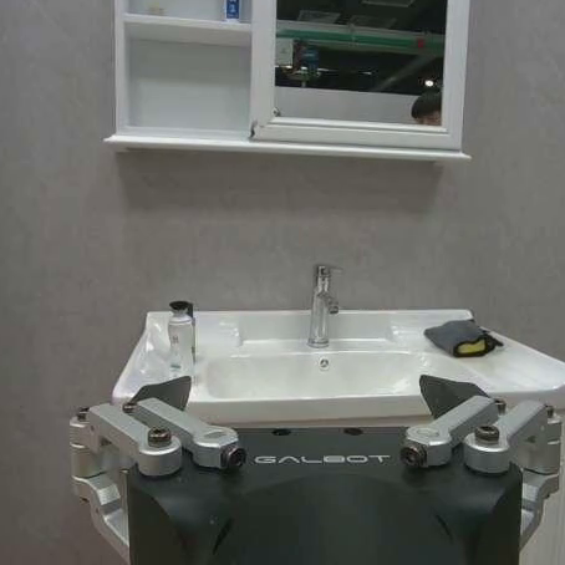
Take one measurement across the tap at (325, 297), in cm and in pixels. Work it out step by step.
Real size ≈ 19.1 cm
Opposite edges: (320, 347), (329, 265)
Apparent size = √((329 - 320)² + (347 - 265)²) = 82 px
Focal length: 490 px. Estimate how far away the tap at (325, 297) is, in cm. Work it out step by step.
Distance = focal length × real size / apparent size = 490 × 19.1 / 82 = 114.1 cm
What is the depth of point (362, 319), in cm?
119.4
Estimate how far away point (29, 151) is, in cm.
105.1
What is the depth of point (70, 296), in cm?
110.3
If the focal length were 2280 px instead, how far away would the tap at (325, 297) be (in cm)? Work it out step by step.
Distance = focal length × real size / apparent size = 2280 × 19.1 / 82 = 531.1 cm
